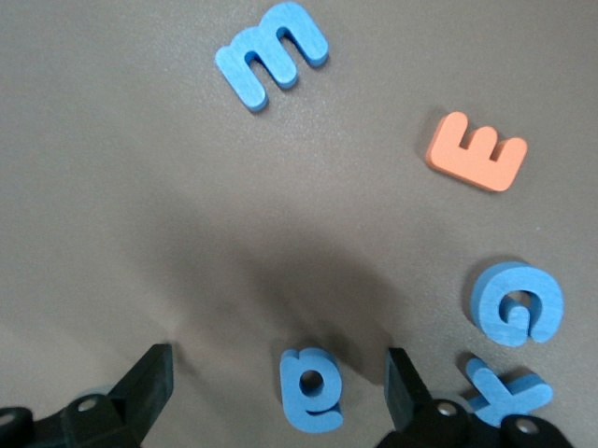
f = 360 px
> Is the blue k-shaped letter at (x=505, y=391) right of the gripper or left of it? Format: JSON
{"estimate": "right"}
